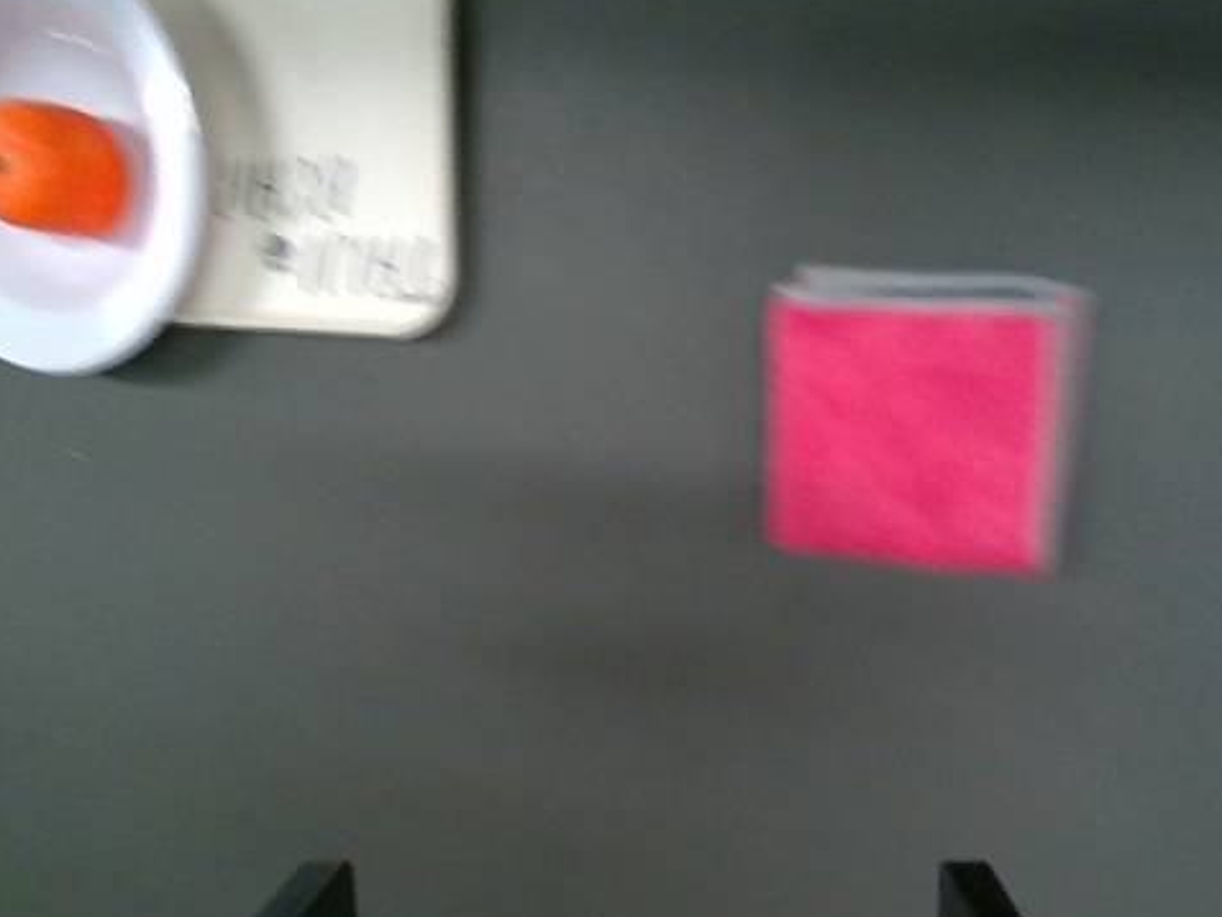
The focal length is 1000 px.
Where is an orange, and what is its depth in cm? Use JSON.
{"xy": [44, 165], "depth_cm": 48.8}
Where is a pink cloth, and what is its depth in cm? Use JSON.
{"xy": [920, 426], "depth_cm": 41.7}
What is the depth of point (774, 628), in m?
0.476
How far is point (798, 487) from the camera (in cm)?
44.3
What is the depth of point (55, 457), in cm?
59.4
